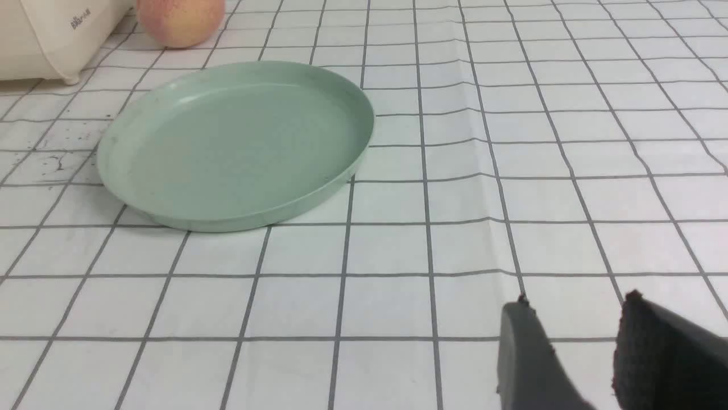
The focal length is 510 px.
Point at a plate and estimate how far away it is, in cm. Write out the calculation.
Pixel: (231, 150)
Opposite edges: (100, 176), (374, 117)
Size in the image = sqrt((374 - 100)^2 + (176 - 117)^2) = 280 px
Physical size ≈ 18.4 cm
Depth = focal length * physical size / size in the image = 510 * 18.4 / 280 = 33.5 cm
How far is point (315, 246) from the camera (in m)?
0.303
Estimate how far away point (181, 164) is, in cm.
36.1
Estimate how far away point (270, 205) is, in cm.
32.5
